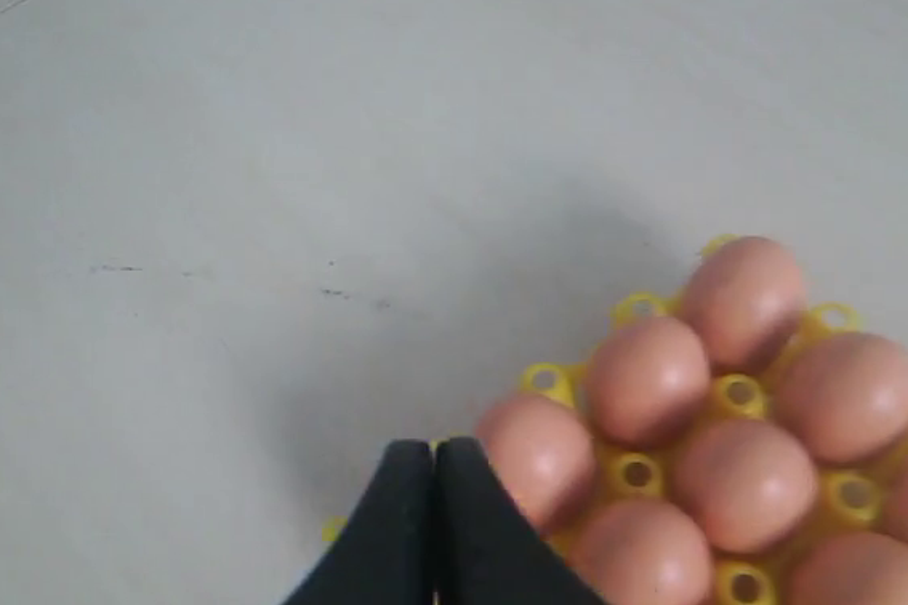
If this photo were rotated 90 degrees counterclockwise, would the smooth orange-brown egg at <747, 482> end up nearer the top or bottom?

Top

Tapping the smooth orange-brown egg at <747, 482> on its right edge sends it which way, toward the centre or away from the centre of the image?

Toward the centre

